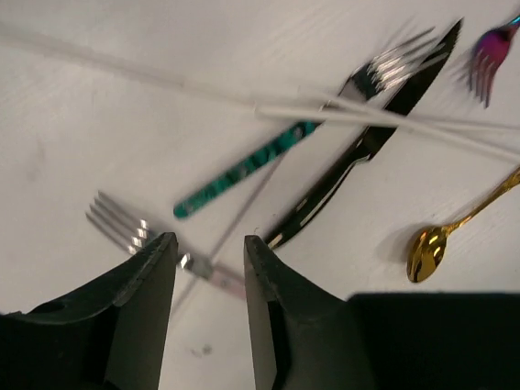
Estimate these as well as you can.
- Fingertips to the silver fork located at (x=121, y=225): how far? (Unit: millimeters) A rough figure will do. Just the number.
= 127
- For this frame, decide whether the end effector is aligned with the teal-handled knife located at (x=245, y=170) to within 30 millimetres.
= No.
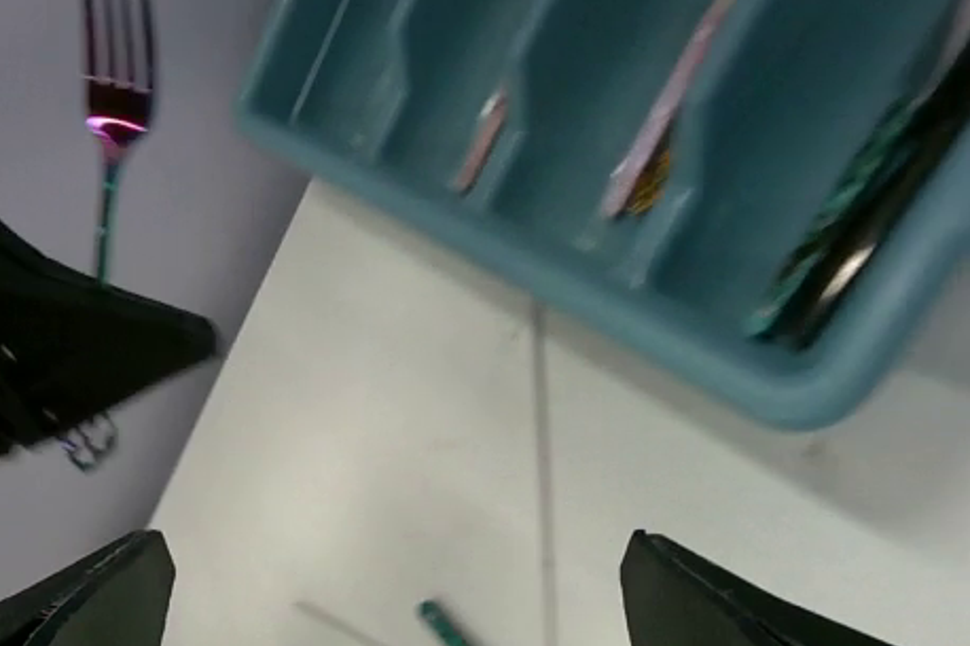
- Fingertips to the tray located at (x=611, y=312): how far? (Unit: millimeters) A rough figure will do. Just the number.
= 233
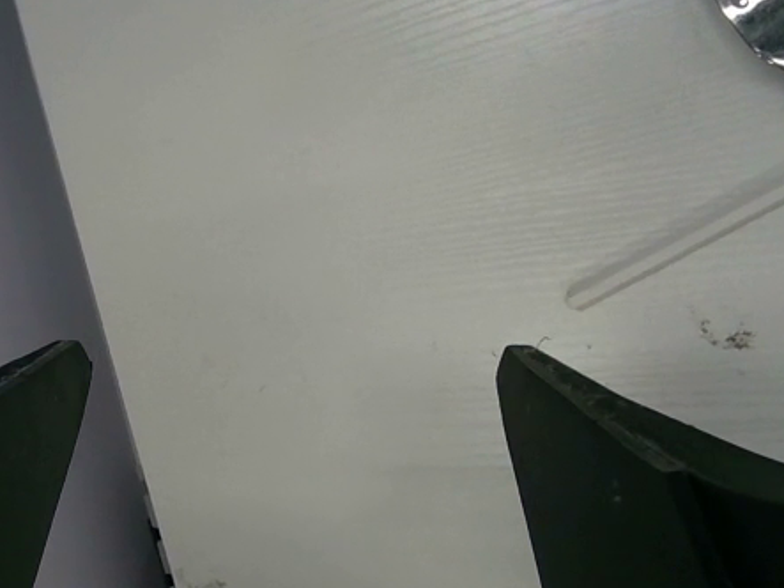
- Fingertips to the silver metal fork: how far? (Unit: millimeters) A rough figure will do. Just the number.
= 187
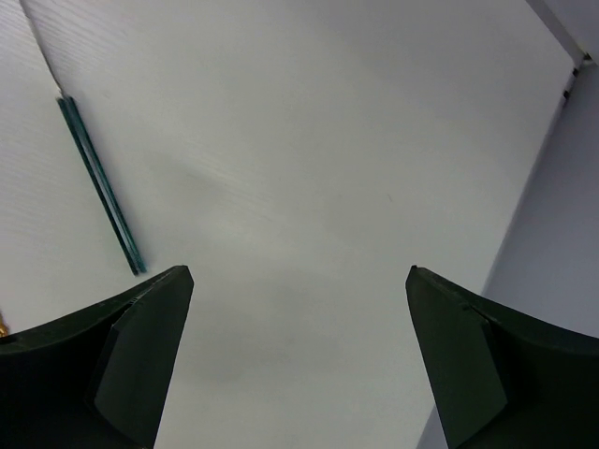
- Fingertips to the slim teal-handled knife located at (x=98, y=182): how far? (Unit: millimeters) A rough figure will do. Just the number.
= 150
